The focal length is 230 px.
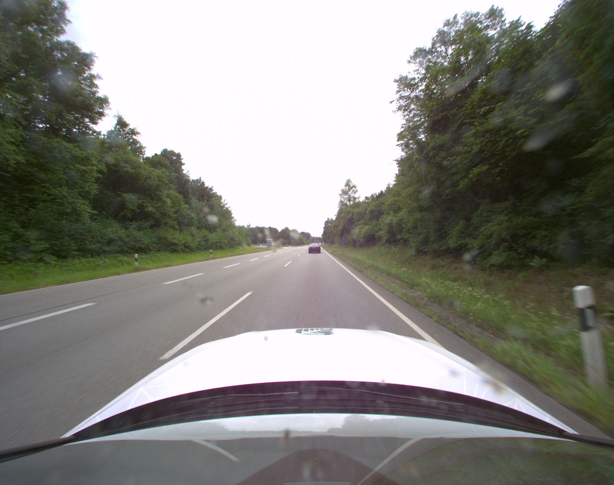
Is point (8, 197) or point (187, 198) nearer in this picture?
point (8, 197)

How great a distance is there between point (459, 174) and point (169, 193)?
3263 centimetres

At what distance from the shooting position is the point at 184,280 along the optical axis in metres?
9.68

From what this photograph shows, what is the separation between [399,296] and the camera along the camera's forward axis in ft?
20.6

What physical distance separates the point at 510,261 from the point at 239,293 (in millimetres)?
8595

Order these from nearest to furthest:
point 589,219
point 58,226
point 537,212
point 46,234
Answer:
point 589,219 < point 537,212 < point 46,234 < point 58,226

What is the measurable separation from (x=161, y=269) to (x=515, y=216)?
17.8m

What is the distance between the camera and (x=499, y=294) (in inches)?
200

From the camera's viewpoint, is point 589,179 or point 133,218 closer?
point 589,179

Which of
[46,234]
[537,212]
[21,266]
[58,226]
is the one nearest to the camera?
[537,212]

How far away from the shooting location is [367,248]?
28.4 m

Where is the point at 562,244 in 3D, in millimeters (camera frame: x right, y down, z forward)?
(7109, 83, 6506)

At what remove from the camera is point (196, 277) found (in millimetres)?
10709

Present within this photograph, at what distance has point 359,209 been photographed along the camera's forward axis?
128ft

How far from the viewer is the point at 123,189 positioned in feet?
74.9

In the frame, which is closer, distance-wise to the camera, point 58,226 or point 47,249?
point 47,249

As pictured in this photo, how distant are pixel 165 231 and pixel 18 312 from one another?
2262 centimetres

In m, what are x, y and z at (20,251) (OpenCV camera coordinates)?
(-15.47, 0.55, 12.21)

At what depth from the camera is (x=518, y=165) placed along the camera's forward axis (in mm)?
7929

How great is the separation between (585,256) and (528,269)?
120 centimetres

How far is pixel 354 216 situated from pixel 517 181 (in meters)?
33.0

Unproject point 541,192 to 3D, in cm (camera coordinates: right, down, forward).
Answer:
(866, -180, 864)

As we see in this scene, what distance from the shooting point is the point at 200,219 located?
124 ft
